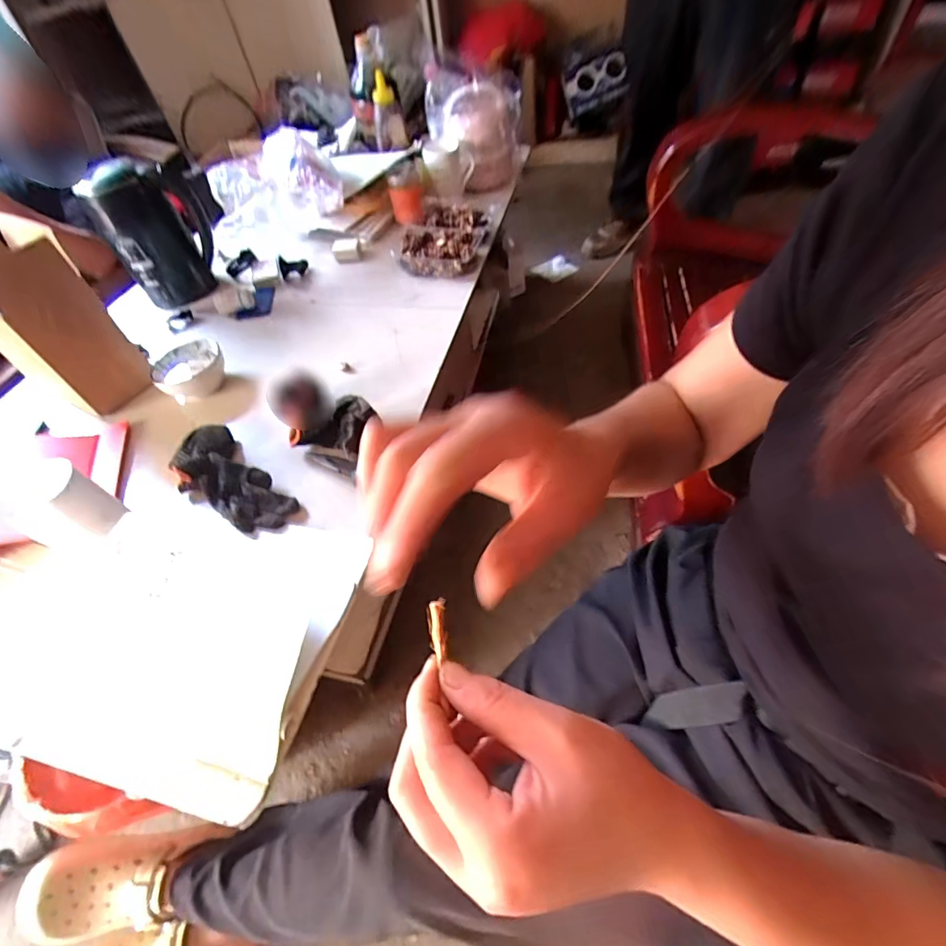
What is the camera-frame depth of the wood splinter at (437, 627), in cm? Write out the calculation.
Edge pixels: (435, 599), (439, 665)
True size across the view ≈ 3.1 cm
Size in pixels = sqrt((439 - 435)^2 + (665 - 599)^2) = 66 px
Focal length ≈ 460 px
Depth = focal length * true size / size in pixels = 460 * 3.1 / 66 = 21.6 cm
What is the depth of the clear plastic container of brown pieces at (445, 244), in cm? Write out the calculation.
Edge pixels: (403, 234), (491, 234)
True size across the view ≈ 18.6 cm
Size in pixels = 491 - 403 = 88 px
Depth = focal length * true size / size in pixels = 460 * 18.6 / 88 = 97.2 cm
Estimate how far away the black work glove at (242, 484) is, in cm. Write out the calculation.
Edge pixels: (186, 436), (278, 530)
True size across the view ≈ 18.0 cm
Size in pixels = sqrt((278 - 186)^2 + (530 - 436)^2) = 132 px
Depth = focal length * true size / size in pixels = 460 * 18.0 / 132 = 62.7 cm
